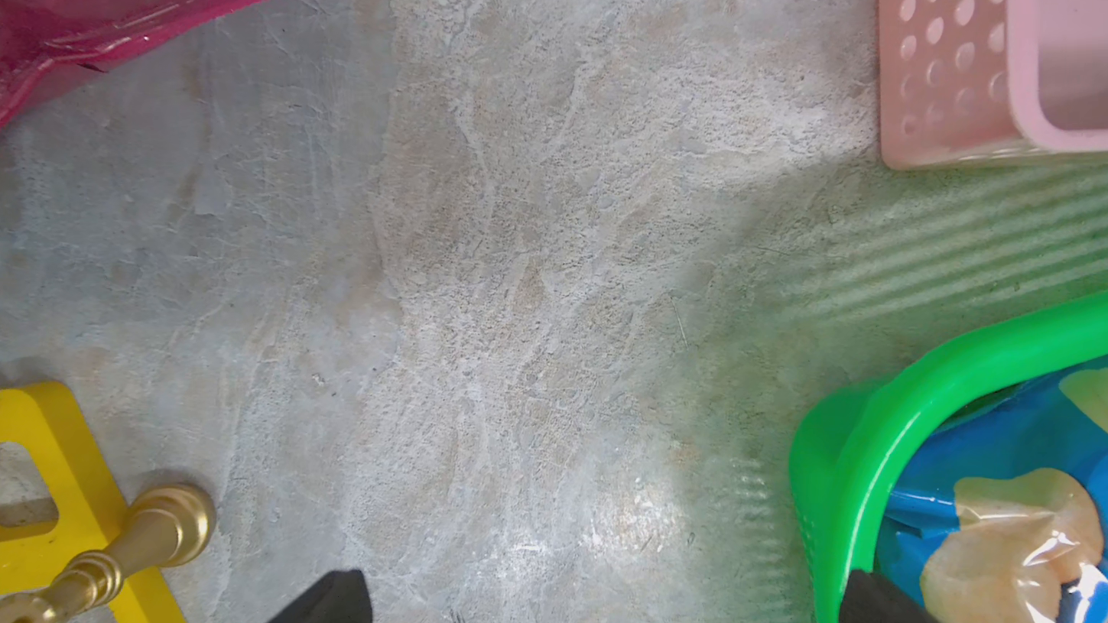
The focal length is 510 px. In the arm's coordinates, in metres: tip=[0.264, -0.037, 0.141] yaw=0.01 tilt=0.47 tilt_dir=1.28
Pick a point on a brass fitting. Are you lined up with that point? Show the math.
Brass fitting: at (116, 563)
Spot straight below the gripper: (565, 410)
Offset right in the image ~ -0.151 m
Offset up in the image ~ -0.033 m
Image right, in the arm's axes = (cos(yaw), sin(yaw)) = (cos(0.01), sin(0.01)) = (1.000, 0.010)
Image up, in the arm's axes = (-sin(yaw), cos(yaw)) = (-0.010, 1.000)
Move = offset right * image right + offset up * image up = -0.151 * (1.000, 0.010) + (-0.033) * (-0.010, 1.000) = (-0.151, -0.035) m
New position = tip + move = (0.264, -0.037) + (-0.151, -0.035) = (0.113, -0.072) m
Distance to move = sqrt((-0.151)**2 + (-0.035)**2) = 0.155 m
Lined up (within 0.02 m)? 0.155 >= 0.02, so no
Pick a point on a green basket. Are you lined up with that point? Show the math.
Green basket: at (1005, 342)
Spot straight below the gripper: (565, 410)
Offset right in the image ~ 0.116 m
Offset up in the image ~ 0.036 m
Image right, in the arm's axes = (cos(yaw), sin(yaw)) = (cos(0.01), sin(0.01)) = (1.000, 0.010)
Image up, in the arm's axes = (-sin(yaw), cos(yaw)) = (-0.010, 1.000)
Move = offset right * image right + offset up * image up = 0.116 * (1.000, 0.010) + 0.036 * (-0.010, 1.000) = (0.116, 0.037) m
New position = tip + move = (0.264, -0.037) + (0.116, 0.037) = (0.380, 0.000) m
Distance to move = sqrt(0.116**2 + 0.037**2) = 0.122 m
Lined up (within 0.02 m)? 0.122 >= 0.02, so no
